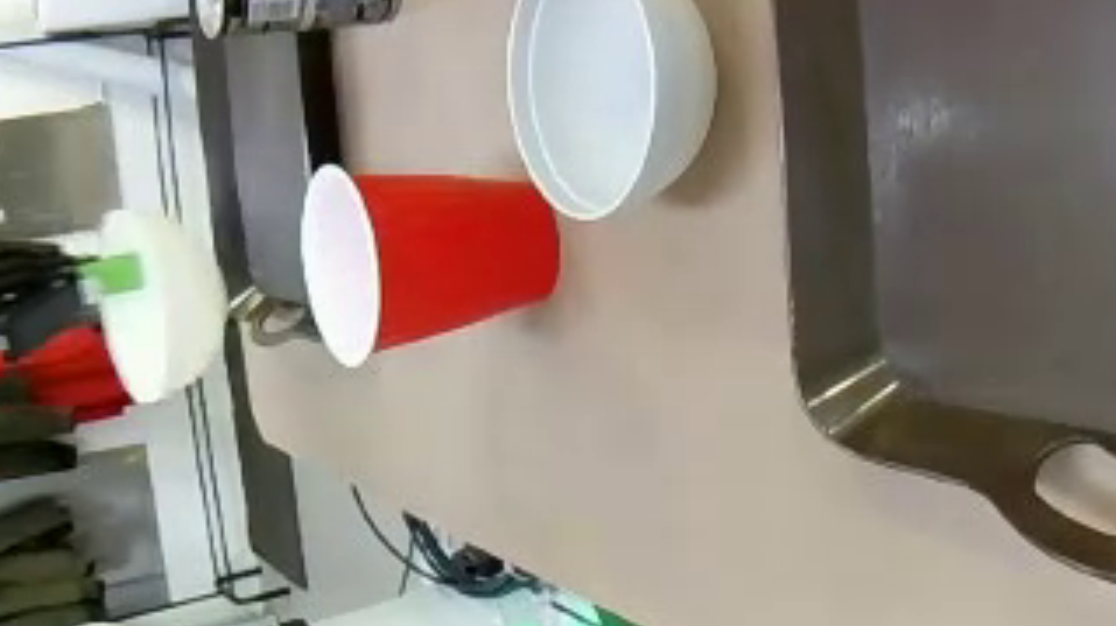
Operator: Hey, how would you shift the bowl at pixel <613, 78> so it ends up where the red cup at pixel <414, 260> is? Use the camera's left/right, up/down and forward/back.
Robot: 9.0 cm to the left / 7.6 cm down / 3.2 cm forward
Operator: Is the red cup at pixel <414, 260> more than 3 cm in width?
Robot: yep
